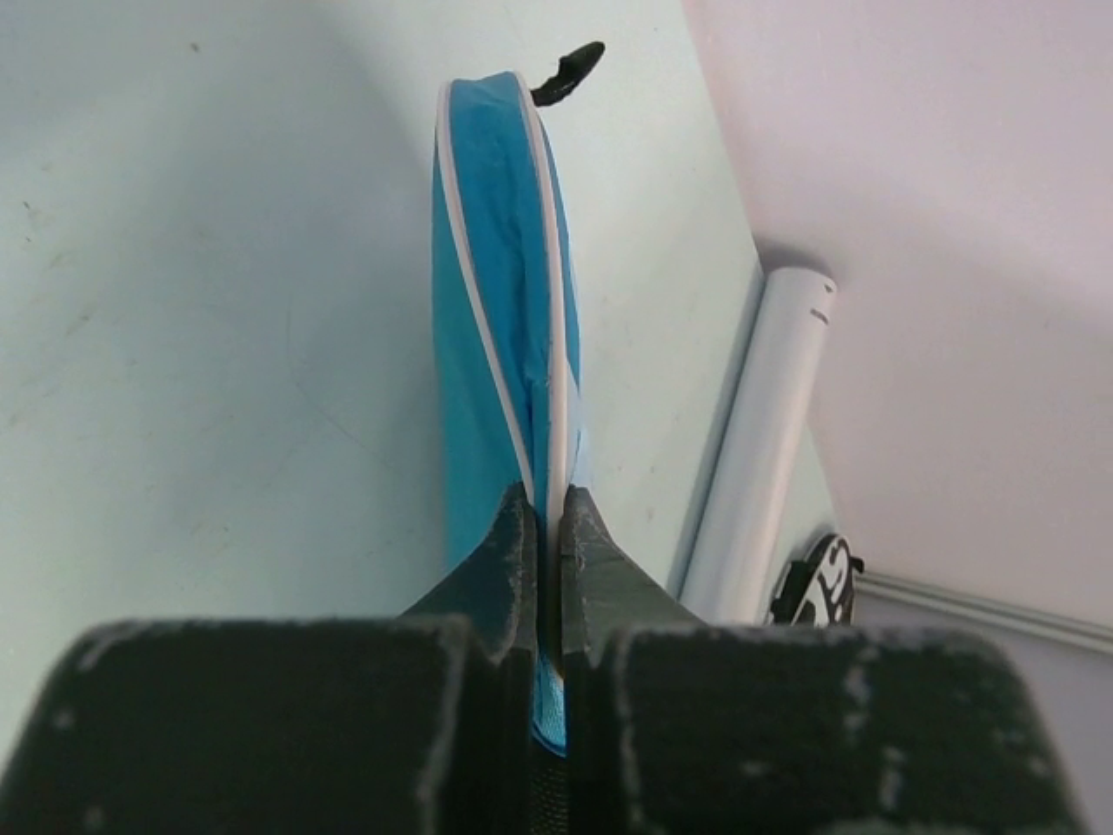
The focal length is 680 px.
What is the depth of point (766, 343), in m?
0.611
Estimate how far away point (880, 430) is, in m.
0.768
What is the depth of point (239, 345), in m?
0.268
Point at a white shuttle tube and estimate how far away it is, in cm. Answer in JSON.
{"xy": [739, 526], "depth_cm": 56.6}
